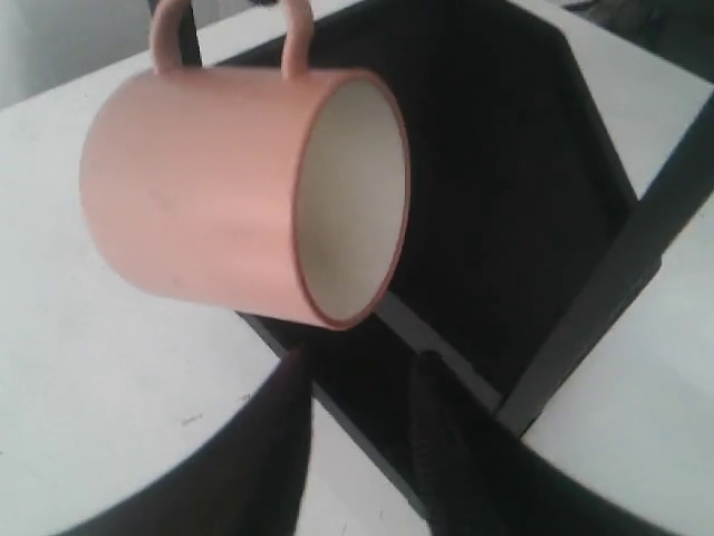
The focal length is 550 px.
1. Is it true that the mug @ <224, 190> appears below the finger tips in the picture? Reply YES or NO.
NO
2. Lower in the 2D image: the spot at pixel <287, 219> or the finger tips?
the finger tips
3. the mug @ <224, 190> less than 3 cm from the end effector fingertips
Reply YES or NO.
NO
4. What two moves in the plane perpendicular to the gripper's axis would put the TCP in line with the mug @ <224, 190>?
left 3.9 cm / up 3.0 cm
